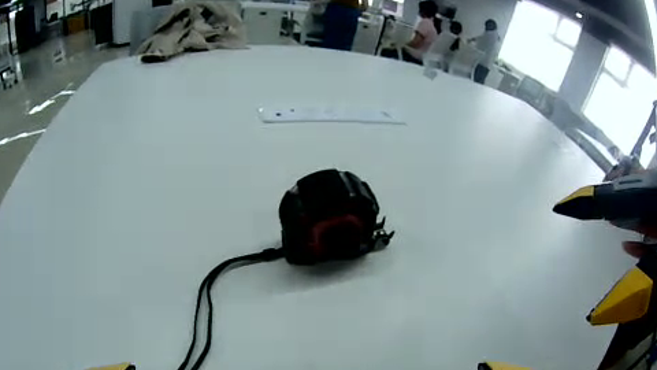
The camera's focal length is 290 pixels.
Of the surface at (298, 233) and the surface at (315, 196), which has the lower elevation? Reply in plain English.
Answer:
Of the surface at (298, 233) and the surface at (315, 196), the surface at (298, 233) is lower.
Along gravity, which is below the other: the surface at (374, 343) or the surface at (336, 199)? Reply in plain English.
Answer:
Of the surface at (374, 343) and the surface at (336, 199), the surface at (374, 343) is lower.
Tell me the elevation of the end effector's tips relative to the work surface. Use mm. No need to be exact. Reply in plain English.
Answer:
The fingertips are 106 millimetres off the work surface.
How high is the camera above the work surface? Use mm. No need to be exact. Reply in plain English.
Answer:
The lens's height over the work surface is 228 millimetres.
